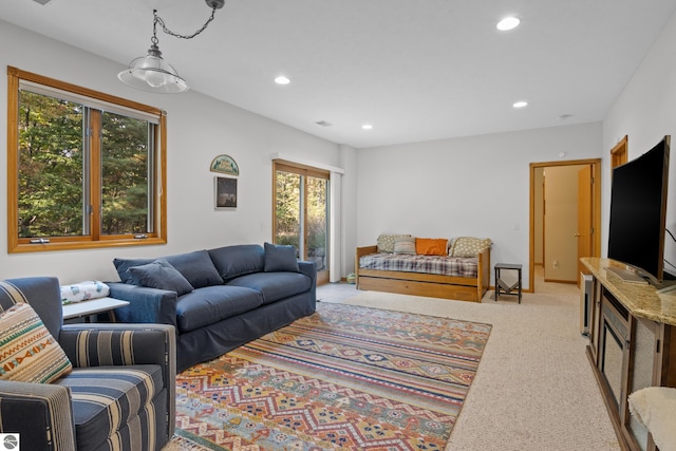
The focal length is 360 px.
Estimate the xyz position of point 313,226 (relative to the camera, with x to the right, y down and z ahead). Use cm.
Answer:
(-43, 2, 614)

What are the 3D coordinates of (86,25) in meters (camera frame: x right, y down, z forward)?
(-1.84, -1.45, 2.60)

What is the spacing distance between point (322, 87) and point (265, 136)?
1.46 meters

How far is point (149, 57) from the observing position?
219cm

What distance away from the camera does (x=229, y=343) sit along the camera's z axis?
315 cm

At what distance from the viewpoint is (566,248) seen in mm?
6539

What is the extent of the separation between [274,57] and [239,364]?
2597mm

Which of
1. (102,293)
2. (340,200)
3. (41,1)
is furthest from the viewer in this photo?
(340,200)

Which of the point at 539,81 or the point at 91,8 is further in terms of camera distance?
the point at 539,81

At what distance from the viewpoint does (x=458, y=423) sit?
81.7 inches

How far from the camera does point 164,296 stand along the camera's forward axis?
258 centimetres

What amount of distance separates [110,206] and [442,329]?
3.49m

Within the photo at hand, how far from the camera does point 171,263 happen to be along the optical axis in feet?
11.0

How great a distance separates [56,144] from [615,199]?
14.5ft

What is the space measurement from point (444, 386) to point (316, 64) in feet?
9.36

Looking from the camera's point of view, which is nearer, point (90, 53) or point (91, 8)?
point (91, 8)

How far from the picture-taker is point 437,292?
5.26m

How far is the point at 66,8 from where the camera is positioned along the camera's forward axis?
7.83 ft

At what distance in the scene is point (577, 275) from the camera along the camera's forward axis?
639 centimetres

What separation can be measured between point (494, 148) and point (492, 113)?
4.12 ft

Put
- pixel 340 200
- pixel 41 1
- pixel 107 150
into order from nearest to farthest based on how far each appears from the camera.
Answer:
pixel 41 1
pixel 107 150
pixel 340 200

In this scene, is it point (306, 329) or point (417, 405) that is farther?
point (306, 329)

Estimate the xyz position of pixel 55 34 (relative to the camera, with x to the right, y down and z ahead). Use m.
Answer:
(-2.15, -1.46, 2.72)
